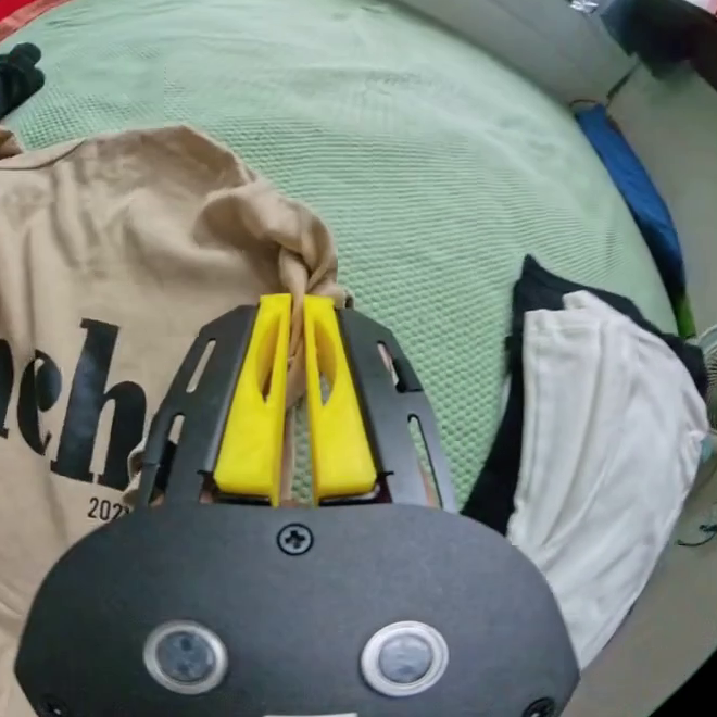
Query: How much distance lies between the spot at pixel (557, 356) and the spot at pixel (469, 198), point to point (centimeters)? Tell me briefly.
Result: Best guess: 21.4cm.
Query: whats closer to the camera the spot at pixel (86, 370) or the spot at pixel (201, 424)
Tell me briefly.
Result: The spot at pixel (201, 424), by the look of it.
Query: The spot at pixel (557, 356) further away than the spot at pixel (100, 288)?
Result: yes
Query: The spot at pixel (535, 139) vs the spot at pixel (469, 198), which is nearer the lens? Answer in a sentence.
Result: I'd say the spot at pixel (469, 198).
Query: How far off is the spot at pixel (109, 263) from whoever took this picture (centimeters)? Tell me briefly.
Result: 16.0cm.
